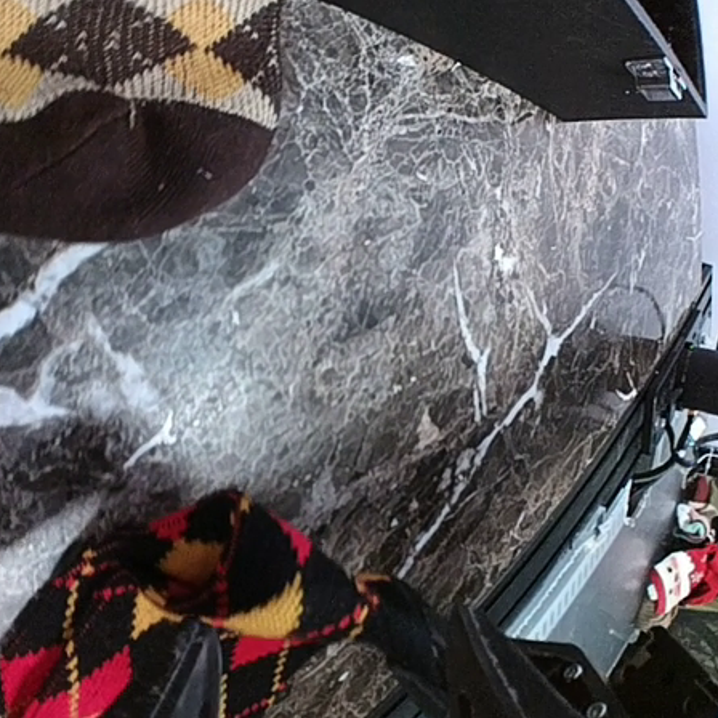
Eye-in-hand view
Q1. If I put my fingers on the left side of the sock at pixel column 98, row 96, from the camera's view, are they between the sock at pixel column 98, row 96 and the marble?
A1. no

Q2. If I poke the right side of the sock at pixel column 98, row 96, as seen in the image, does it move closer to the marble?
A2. no

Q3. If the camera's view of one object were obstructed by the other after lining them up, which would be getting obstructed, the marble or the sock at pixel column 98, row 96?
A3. the marble

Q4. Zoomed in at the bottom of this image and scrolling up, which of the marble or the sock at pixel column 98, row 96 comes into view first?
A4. the marble

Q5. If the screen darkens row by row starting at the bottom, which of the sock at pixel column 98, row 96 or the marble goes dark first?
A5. the marble

